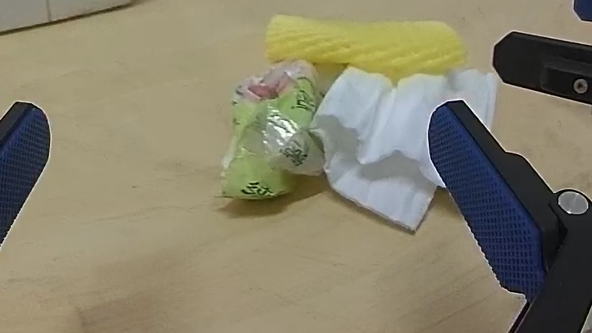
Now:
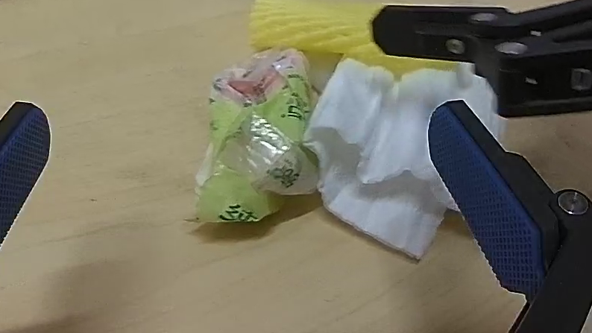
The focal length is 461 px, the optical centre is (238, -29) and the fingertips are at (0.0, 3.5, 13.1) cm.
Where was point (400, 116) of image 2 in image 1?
[395, 111]
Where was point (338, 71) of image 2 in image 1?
[342, 77]
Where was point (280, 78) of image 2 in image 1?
[291, 82]
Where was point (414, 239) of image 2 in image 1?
[408, 213]
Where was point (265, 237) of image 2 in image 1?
[280, 214]
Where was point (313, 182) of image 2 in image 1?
[320, 164]
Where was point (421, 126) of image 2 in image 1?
[416, 120]
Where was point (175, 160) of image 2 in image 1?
[204, 154]
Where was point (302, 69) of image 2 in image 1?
[310, 74]
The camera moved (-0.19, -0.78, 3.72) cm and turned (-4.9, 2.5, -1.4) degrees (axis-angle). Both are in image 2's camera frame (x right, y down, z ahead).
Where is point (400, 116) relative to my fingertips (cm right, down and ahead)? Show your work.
In image 1: (395, 111)
Lens distortion: large, but it has little effect on this depth
With the camera's turn undone = (395, 111) rotated by (4.9, -2.5, 1.4) degrees = (367, 71)
Shift in y = 71 − 116 = -45 px
Pixels from centre = 71 − (-29) = 100 px
Depth = (focal length × move down − pixels from centre × move ahead) ÷ shift = (461 × (-0.78) − 100 × 3.72) ÷ (-45) = (-359.58 − 372) ÷ (-45) = -731.58 ÷ (-45) = 16.3 cm
Right of the camera ≈ 6.2 cm
Down from the camera ≈ 5.6 cm
From the fingertips = (right, down, depth) − fingertips = (6.2, 5.6, 16.3) − (0.0, 3.5, 13.1) = (6.2, 2.1, 3.2) cm
Is that point where the fingertips would close? no
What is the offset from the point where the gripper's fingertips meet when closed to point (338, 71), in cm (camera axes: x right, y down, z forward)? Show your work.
In image 1: (342, 77)
Lens distortion: small
With the camera's turn undone = (342, 77) rotated by (4.9, -2.5, 1.4) degrees = (318, 38)
Shift in y = 38 − 71 = -33 px
Pixels from centre = 38 − (-29) = 67 px
Depth = (focal length × move down − pixels from centre × move ahead) ÷ shift = (461 × (-0.78) − 67 × 3.72) ÷ (-33) = (-359.58 − 249.24) ÷ (-33) = -608.82 ÷ (-33) = 18.4 cm
Right of the camera ≈ 4.2 cm
Down from the camera ≈ 4.2 cm
From the fingertips = (right, down, depth) − fingertips = (4.2, 4.2, 18.4) − (0.0, 3.5, 13.1) = (4.2, 0.7, 5.3) cm
Is that point where the fingertips would close? no
